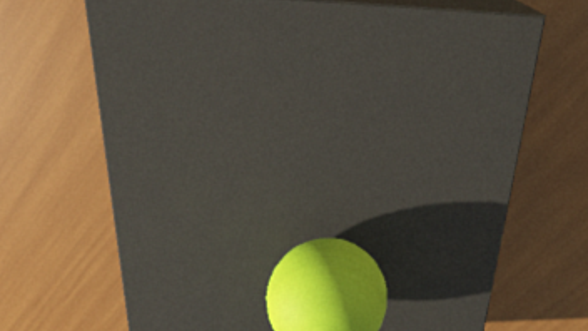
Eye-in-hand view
I'm wondering how far the ball at pixel [326, 300] is from the box at pixel [294, 159]. Use inches. -> about 2.1in
So how far away from us is the box at pixel [294, 159] in this picture in inches? -> about 8.1in
depth from camera for the ball at pixel [326, 300]
Use inches. -> about 7.1in
Could you estimate how far the spot at pixel [455, 20] is from the camera in inches? -> about 7.1in
Is the spot at pixel [114, 273] less than 20in from the camera? Reply YES or NO. -> YES
Calculate the distance from the spot at pixel [77, 176] to the spot at pixel [96, 173]. Use inches. -> about 0.4in
